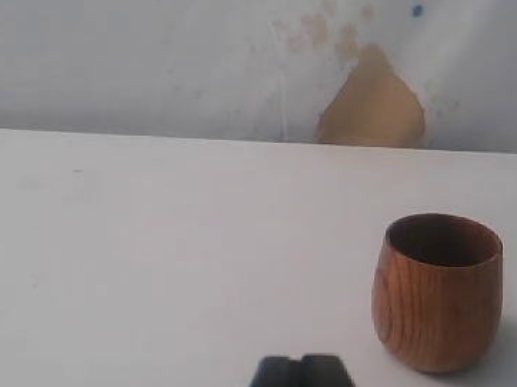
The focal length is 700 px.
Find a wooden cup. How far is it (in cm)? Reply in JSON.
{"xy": [437, 287], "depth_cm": 38.1}
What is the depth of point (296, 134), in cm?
76.5
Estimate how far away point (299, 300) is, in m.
0.48
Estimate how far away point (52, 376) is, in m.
0.41
